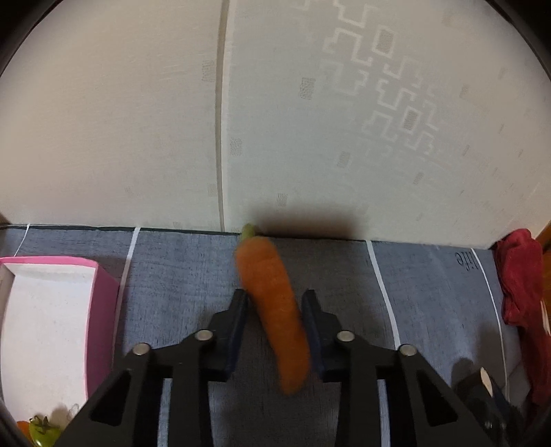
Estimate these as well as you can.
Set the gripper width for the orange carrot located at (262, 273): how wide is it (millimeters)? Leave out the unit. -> 22
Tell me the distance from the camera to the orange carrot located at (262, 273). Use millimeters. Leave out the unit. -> 117
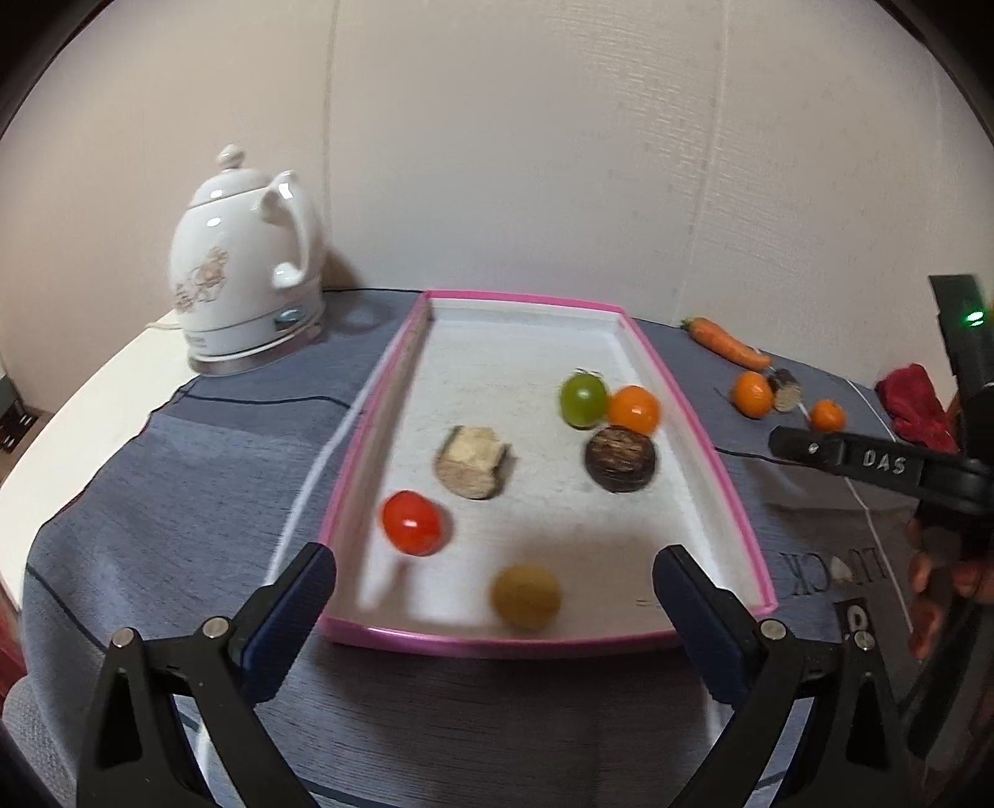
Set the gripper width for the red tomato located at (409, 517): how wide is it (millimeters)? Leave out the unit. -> 30
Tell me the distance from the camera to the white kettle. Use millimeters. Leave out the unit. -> 227
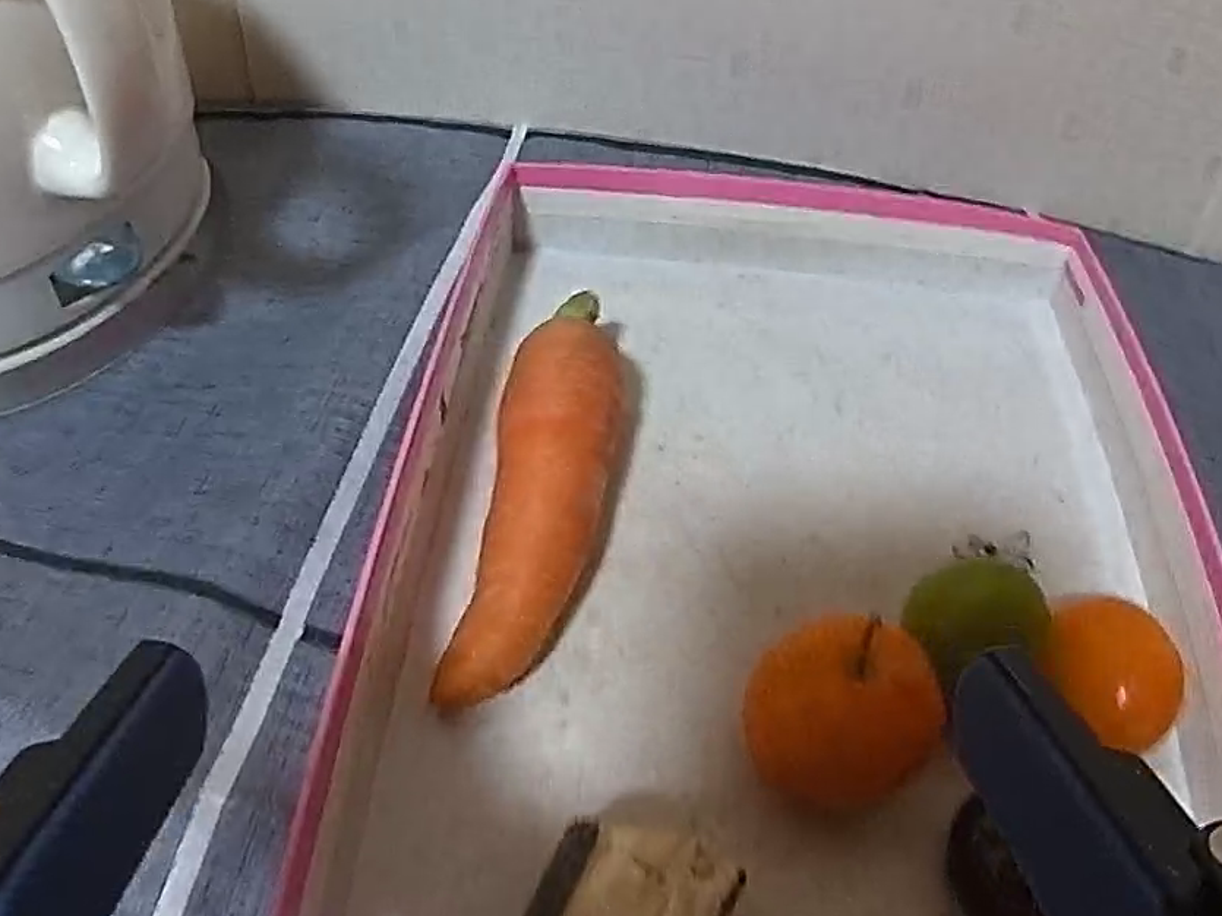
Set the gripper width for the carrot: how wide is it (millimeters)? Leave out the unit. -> 25
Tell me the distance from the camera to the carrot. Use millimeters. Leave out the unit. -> 207
